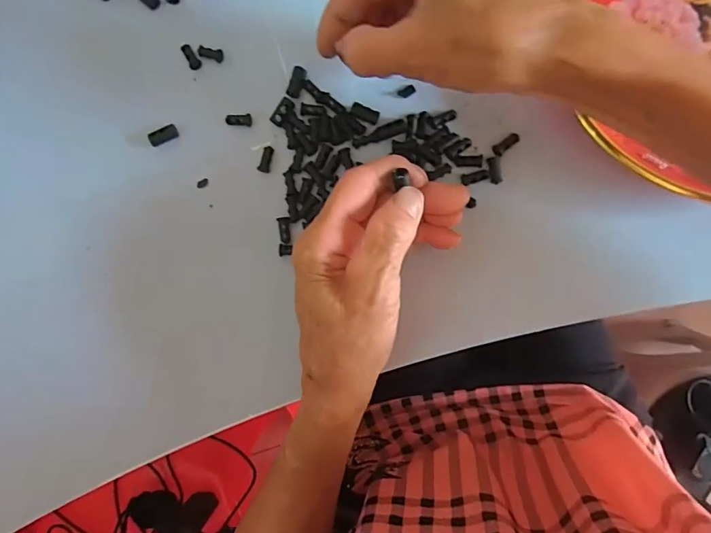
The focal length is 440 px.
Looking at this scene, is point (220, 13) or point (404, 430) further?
point (404, 430)

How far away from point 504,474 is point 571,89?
0.269m

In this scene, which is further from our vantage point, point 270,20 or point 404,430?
point 404,430

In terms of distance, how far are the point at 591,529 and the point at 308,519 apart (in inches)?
6.19

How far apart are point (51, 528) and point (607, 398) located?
2.048 feet

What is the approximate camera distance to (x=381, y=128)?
0.277 m

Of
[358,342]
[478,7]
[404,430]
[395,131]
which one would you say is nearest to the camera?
[478,7]

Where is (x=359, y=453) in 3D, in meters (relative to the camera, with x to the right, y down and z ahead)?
(0.003, 0.158, 0.376)

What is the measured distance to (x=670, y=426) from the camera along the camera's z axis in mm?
625

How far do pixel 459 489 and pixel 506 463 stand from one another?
0.066 m

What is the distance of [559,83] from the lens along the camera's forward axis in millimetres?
183

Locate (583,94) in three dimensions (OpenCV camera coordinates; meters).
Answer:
(0.095, -0.071, 0.184)

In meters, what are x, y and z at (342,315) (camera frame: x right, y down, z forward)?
(-0.006, 0.023, 0.208)

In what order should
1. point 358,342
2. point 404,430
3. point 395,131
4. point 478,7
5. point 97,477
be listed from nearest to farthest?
point 478,7 → point 358,342 → point 395,131 → point 404,430 → point 97,477

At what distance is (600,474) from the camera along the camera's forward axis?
30.7 centimetres

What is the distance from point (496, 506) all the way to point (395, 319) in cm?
14.2

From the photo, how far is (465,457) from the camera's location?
31.9cm

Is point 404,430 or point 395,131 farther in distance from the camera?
point 404,430

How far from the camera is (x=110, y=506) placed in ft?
1.730

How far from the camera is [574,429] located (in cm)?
35.4

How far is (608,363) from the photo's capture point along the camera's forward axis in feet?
1.393

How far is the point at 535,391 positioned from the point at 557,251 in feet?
0.467

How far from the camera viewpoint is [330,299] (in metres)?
0.211
